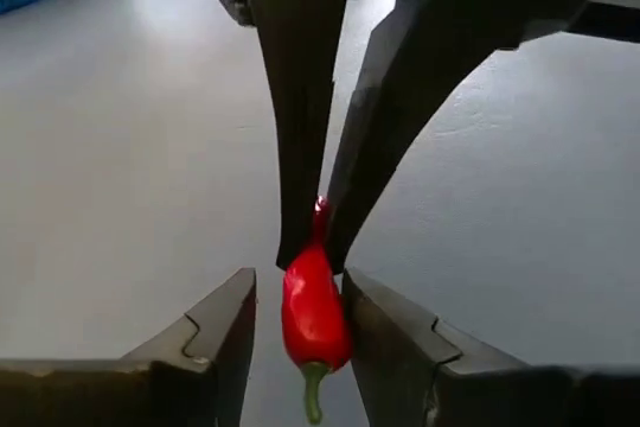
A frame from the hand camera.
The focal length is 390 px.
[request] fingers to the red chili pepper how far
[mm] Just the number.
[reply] 25
